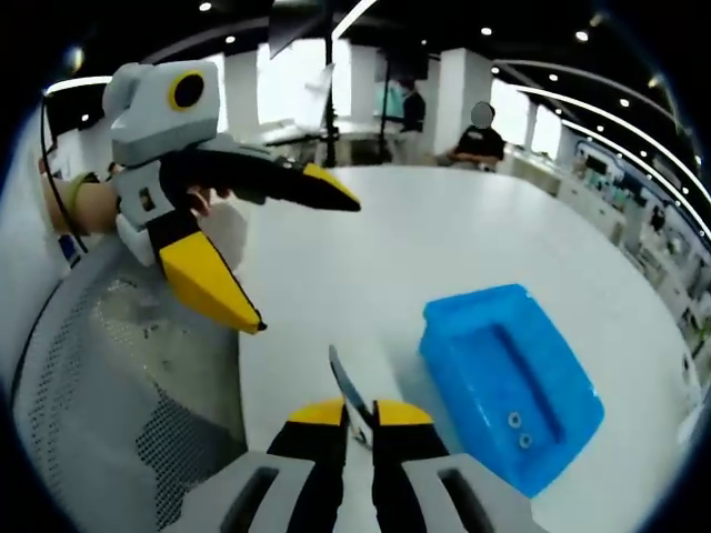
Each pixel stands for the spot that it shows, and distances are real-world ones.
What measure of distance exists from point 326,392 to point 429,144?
14.692 ft

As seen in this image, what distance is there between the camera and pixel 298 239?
347 mm

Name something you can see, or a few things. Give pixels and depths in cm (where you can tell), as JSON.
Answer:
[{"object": "tweezers", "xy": [344, 385]}, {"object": "container", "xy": [511, 383], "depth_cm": 17.4}]

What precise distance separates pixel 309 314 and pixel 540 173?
11.151ft

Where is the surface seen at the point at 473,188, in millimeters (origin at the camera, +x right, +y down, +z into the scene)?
(349, -289, 610)

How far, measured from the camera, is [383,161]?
2062mm

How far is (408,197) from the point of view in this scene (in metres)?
0.50

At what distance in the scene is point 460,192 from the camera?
0.56 m

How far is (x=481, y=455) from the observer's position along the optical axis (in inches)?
4.44

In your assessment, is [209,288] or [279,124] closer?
[209,288]

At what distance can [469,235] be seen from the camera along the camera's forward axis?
378mm

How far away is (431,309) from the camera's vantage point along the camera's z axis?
0.586ft

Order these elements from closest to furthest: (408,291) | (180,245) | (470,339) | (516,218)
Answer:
(180,245), (470,339), (408,291), (516,218)

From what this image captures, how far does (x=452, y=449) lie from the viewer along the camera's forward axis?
0.14 metres

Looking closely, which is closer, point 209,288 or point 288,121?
point 209,288

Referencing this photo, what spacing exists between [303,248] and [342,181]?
1.049 feet

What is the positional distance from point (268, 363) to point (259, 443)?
0.07 m

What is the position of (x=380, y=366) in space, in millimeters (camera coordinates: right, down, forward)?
(19, 73, 196)
